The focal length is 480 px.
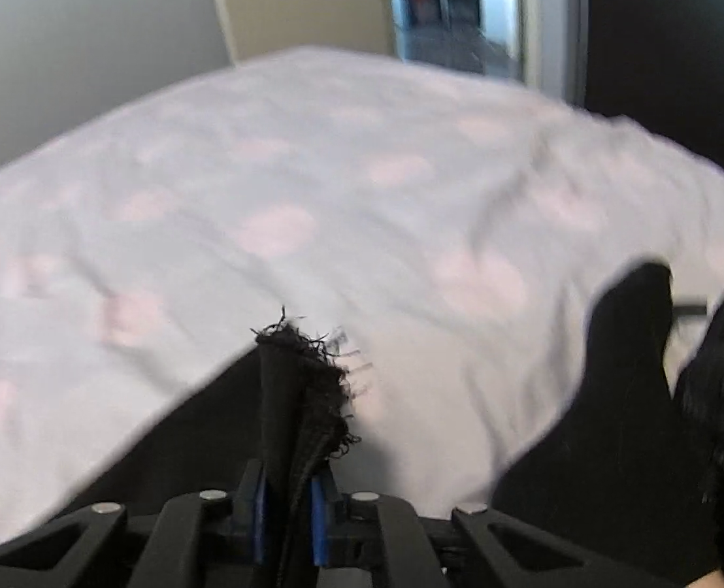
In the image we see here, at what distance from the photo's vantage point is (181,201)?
49.3 cm

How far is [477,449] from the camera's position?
0.261 m

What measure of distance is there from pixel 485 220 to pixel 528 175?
0.111m

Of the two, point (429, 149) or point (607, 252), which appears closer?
point (607, 252)

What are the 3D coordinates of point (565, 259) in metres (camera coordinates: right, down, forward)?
(0.171, -0.033, 0.387)

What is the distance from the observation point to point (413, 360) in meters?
0.311

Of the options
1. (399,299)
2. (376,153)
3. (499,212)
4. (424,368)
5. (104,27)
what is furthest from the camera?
(104,27)

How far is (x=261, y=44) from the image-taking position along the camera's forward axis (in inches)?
64.07

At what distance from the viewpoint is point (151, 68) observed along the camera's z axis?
1.471 meters

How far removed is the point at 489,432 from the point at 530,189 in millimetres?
292

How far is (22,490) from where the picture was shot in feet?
0.778

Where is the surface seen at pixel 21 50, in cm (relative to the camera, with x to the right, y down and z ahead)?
(-103.5, -83.7, 115.5)

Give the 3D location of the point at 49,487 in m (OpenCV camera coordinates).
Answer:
(-0.191, 0.116, 0.241)

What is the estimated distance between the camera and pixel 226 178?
20.66 inches

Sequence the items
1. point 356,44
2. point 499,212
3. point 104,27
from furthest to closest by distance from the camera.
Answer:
point 356,44 > point 104,27 > point 499,212

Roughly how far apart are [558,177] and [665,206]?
127 millimetres

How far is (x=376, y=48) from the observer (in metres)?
1.961

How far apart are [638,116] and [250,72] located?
1.235 meters

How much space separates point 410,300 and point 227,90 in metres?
0.657

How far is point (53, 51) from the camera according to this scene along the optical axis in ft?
4.030

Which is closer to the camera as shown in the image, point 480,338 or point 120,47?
point 480,338

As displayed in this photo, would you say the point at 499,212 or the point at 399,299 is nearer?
the point at 399,299

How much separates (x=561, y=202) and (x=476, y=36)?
3480mm
